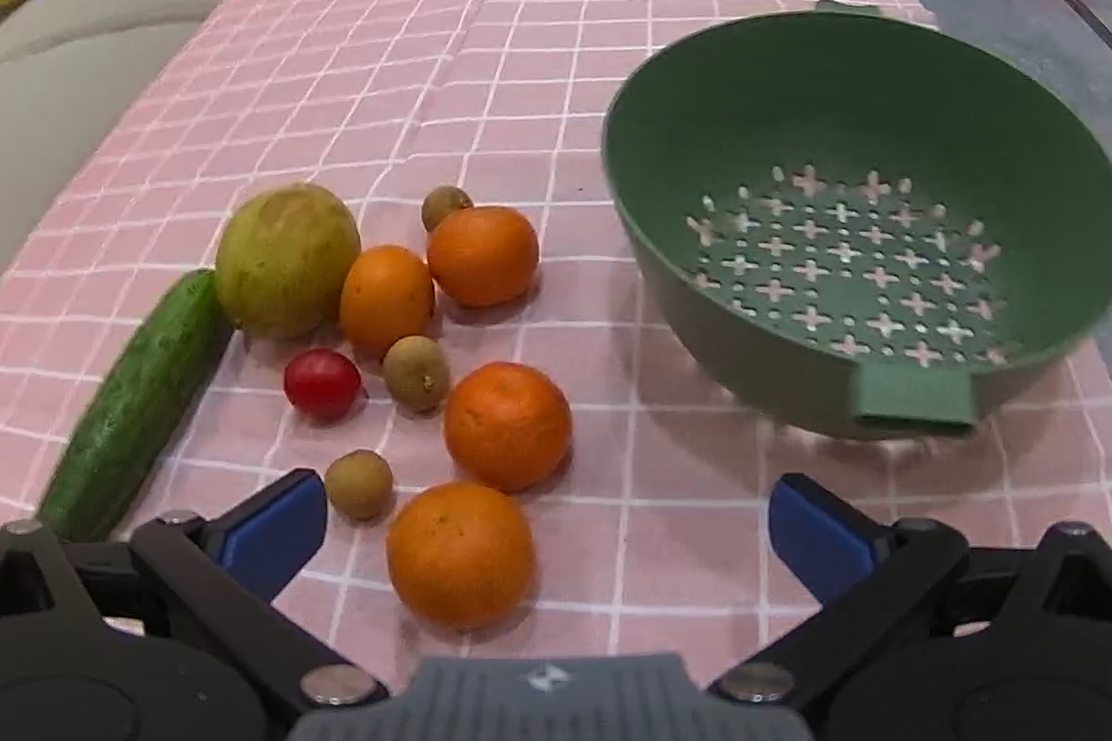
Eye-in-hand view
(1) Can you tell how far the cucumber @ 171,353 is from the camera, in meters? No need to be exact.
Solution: 0.27
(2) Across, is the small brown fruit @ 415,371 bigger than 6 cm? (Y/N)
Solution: N
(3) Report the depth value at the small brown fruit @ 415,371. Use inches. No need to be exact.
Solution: 10
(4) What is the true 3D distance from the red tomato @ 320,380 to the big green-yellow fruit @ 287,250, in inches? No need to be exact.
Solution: 2
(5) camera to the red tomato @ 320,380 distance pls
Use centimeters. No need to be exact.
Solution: 26
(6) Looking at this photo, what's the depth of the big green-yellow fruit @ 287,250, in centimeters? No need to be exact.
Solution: 27
